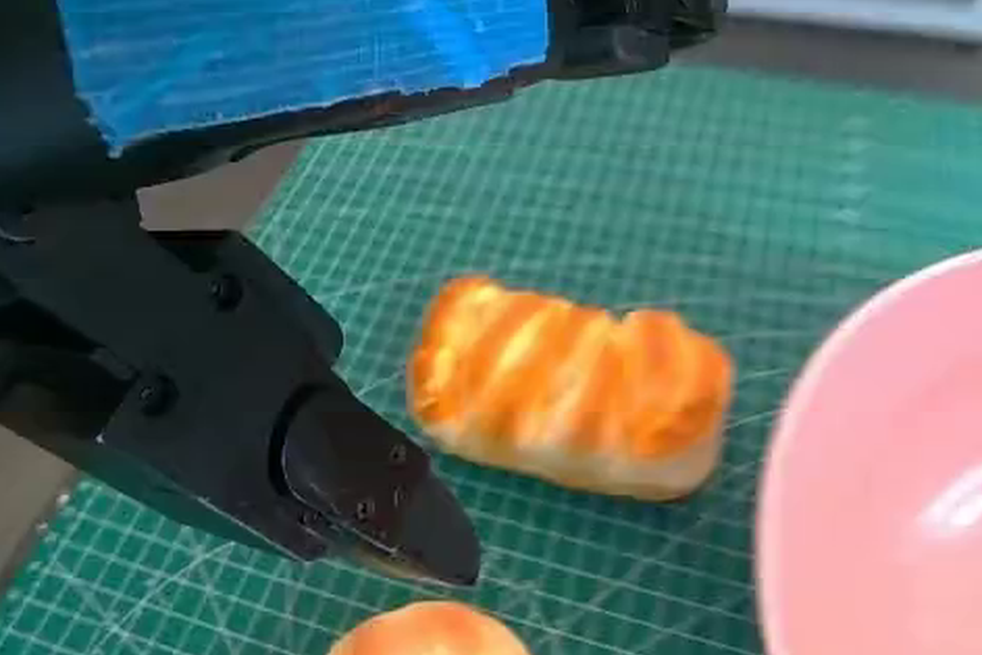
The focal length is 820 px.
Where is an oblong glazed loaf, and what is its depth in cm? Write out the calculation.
Pixel: (575, 383)
Endpoints: (408, 361), (725, 418)
Size in the image = sqrt((725 - 408)**2 + (418 - 361)**2) = 322 px
Actual size ~ 10.7 cm
Distance from the camera = focal length * actual size / size in the image = 820 * 10.7 / 322 = 27.2 cm
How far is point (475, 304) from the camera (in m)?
0.282
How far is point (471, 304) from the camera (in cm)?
28.2
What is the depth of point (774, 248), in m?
0.344
